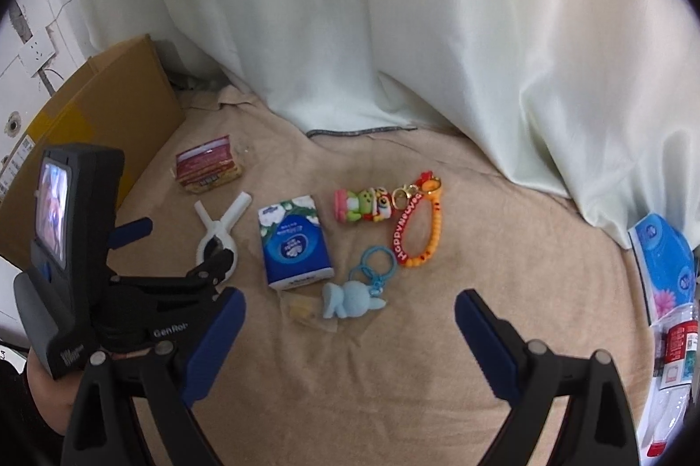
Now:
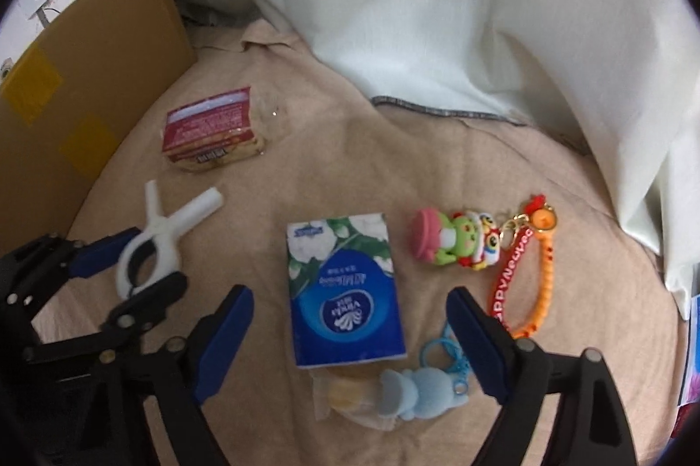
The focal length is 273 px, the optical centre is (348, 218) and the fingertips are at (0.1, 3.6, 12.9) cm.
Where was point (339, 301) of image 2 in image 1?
[288, 241]
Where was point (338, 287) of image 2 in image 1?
[287, 234]
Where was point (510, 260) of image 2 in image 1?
[403, 213]
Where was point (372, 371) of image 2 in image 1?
[318, 290]
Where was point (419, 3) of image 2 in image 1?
[333, 62]
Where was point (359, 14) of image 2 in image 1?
[295, 77]
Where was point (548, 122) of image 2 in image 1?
[435, 122]
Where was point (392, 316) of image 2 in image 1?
[319, 246]
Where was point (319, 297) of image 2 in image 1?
[277, 241]
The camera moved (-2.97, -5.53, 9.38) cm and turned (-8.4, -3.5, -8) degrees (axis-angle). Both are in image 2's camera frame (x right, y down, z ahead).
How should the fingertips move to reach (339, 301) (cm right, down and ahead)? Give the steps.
Same point in image 1: (288, 241)
Lens distortion: small
With the camera's turn undone = (288, 241) rotated by (8.4, 3.5, 8) degrees = (305, 194)
Disparity in y = 194 − 301 = -107 px
Pixels from centre = 194 − 218 = -24 px
Depth = (focal length × move down − pixels from centre × move ahead) ÷ disparity = (273 × (-5.53) − (-24) × 9.38) ÷ (-107) = (-1509.69 − (-225.12)) ÷ (-107) = -1284.57 ÷ (-107) = 12.0 cm
Right of the camera ≈ -0.4 cm
Down from the camera ≈ 3.8 cm
Offset = (right, down, depth) − fingertips = (-0.4, 3.8, 12.0) − (0.1, 3.6, 12.9) = (-0.5, 0.2, -0.9) cm
If I closed now, would that point be between the fingertips? yes
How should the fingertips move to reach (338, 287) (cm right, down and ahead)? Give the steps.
Same point in image 1: (287, 234)
Lens distortion: small
With the camera's turn undone = (287, 234) rotated by (8.4, 3.5, 8) degrees = (305, 187)
Disparity in y = 187 − 287 = -100 px
Pixels from centre = 187 − 218 = -31 px
Depth = (focal length × move down − pixels from centre × move ahead) ÷ disparity = (273 × (-5.53) − (-31) × 9.38) ÷ (-100) = (-1509.69 − (-290.78)) ÷ (-100) = -1218.91 ÷ (-100) = 12.2 cm
Right of the camera = (x − centre x) × depth ÷ focal length = (338 − 348) × 12.2 ÷ 273 = -0.4 cm
Down from the camera = (y − centre y) × depth ÷ focal length = (287 − 218) × 12.2 ÷ 273 = 3.1 cm
Offset = (right, down, depth) − fingertips = (-0.4, 3.1, 12.2) − (0.1, 3.6, 12.9) = (-0.5, -0.5, -0.7) cm
If I closed now, would that point be between the fingertips? yes
